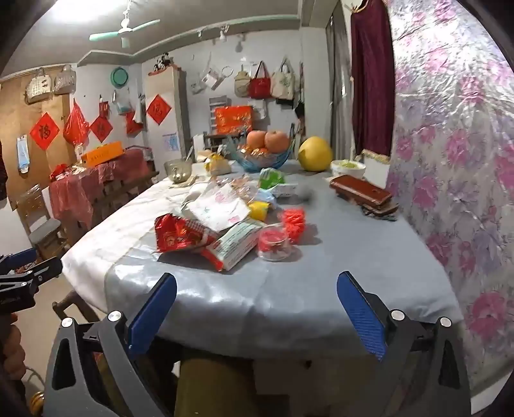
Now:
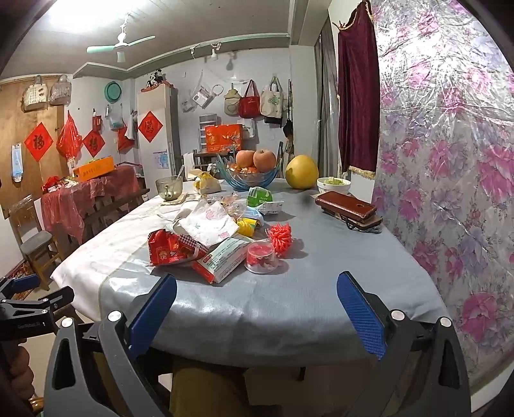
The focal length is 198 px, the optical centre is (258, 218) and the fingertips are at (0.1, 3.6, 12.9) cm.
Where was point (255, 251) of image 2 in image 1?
[268, 237]
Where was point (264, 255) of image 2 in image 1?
[276, 242]
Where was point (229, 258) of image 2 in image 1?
[240, 243]
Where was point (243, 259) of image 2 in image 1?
[254, 245]
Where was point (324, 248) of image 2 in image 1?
[339, 235]
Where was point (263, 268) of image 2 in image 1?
[275, 255]
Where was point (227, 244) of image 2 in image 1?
[237, 229]
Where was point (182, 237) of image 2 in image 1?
[190, 222]
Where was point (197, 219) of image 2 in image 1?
[206, 203]
